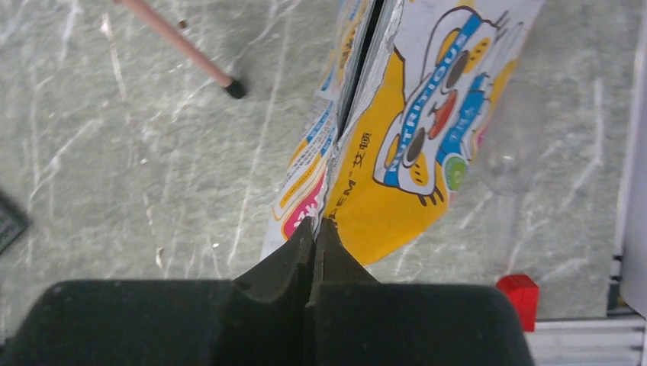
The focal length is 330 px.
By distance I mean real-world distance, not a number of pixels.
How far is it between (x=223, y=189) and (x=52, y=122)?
234 millimetres

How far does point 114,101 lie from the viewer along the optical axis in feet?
1.336

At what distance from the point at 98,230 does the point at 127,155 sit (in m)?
0.119

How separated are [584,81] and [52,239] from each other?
2.329 feet

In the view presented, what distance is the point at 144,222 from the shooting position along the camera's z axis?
444mm

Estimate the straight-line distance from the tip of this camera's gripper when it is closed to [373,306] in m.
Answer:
0.118

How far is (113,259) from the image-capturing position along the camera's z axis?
1.511ft

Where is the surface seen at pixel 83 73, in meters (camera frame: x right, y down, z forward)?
(-0.301, -0.132, 0.401)

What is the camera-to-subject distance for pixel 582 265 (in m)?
0.423

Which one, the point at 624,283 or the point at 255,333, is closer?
the point at 255,333

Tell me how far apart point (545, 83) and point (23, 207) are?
0.686 m

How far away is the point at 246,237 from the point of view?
440 millimetres

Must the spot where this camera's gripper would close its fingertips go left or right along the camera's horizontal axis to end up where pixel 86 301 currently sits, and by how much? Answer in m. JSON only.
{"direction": "left", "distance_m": 0.018}

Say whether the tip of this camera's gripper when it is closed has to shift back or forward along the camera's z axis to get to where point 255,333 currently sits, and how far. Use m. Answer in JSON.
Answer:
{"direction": "back", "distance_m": 0.105}

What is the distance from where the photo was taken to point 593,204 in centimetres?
40.3

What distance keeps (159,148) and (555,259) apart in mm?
527

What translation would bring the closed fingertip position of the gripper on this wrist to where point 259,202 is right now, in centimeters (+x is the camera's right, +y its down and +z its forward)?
(-8.4, 0.8, 27.8)

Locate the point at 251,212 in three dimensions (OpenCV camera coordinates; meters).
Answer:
(-0.102, 0.040, 0.431)

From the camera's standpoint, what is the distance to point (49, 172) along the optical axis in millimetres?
435

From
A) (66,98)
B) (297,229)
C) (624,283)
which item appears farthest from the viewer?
(624,283)

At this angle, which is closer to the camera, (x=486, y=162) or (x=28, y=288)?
(x=486, y=162)

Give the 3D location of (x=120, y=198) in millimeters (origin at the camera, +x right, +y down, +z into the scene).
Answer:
(-278, 23, 438)

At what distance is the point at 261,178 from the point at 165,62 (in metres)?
0.179

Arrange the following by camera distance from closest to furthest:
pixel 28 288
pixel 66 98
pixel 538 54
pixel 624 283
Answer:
pixel 538 54, pixel 66 98, pixel 624 283, pixel 28 288

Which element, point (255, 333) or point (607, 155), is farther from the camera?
point (607, 155)

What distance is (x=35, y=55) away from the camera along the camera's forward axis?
0.399 meters

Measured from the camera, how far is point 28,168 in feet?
1.427
